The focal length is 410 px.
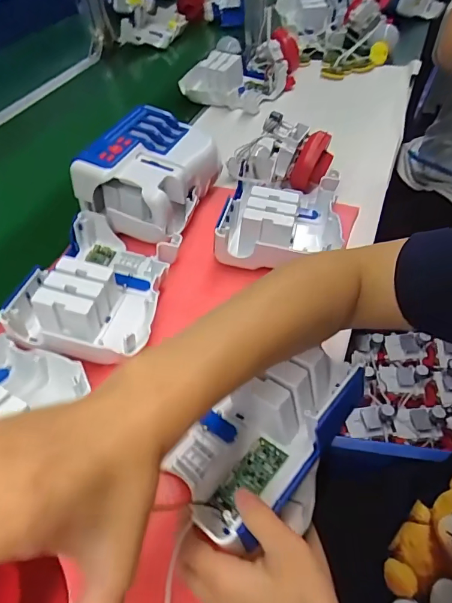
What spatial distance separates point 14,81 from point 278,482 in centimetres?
152.8

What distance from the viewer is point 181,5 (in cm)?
122.9

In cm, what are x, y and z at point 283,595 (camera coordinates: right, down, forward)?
(3.3, 16.7, 23.4)

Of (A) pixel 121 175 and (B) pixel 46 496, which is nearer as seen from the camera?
(B) pixel 46 496

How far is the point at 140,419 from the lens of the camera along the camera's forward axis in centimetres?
17.9

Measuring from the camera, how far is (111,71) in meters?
1.14

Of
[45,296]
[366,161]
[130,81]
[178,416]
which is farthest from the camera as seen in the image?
[130,81]

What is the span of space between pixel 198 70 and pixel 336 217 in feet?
1.71

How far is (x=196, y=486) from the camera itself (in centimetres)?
33.0

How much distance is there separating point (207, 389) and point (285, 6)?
1059mm

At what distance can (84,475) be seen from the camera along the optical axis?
14.9 centimetres

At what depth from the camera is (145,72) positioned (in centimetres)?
113.7

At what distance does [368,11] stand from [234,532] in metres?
1.12

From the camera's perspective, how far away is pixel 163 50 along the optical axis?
1.13 m

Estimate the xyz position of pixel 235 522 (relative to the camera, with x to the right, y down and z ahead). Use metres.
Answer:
(0.006, 0.146, 0.270)

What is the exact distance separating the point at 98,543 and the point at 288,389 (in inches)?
7.60

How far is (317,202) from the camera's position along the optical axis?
1.814 feet

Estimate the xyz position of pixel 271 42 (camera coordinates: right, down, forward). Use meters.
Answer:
(0.091, -0.511, 0.811)

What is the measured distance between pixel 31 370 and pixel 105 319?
0.09 meters

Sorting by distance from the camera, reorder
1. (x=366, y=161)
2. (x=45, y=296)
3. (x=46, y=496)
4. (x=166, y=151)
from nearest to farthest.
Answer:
(x=46, y=496) → (x=45, y=296) → (x=166, y=151) → (x=366, y=161)

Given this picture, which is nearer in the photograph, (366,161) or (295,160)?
(295,160)

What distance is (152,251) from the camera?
56.0cm

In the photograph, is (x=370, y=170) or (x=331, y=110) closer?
(x=331, y=110)
